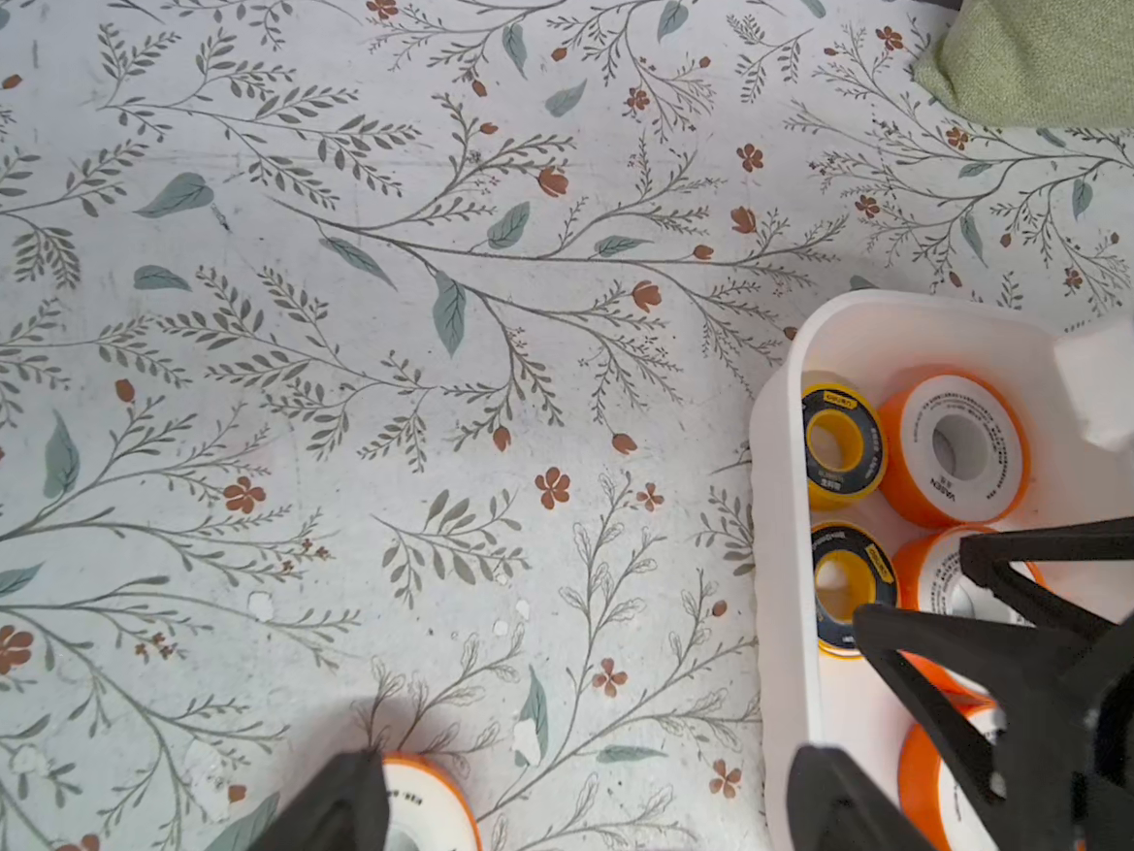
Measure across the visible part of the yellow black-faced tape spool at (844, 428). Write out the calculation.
True size: about 5.3 cm
Edges: (841, 385), (850, 504)
Size in pixels = sqrt((850 - 841)^2 + (504 - 385)^2) = 119 px
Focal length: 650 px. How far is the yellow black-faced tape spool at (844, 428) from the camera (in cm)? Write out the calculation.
Depth = focal length * true size / size in pixels = 650 * 5.3 / 119 = 28.9 cm
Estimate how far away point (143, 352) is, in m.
0.27
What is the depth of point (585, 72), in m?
0.35
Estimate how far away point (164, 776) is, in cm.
23.1
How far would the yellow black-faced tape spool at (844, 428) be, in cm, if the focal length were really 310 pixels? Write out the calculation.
Depth = focal length * true size / size in pixels = 310 * 5.3 / 119 = 13.8 cm
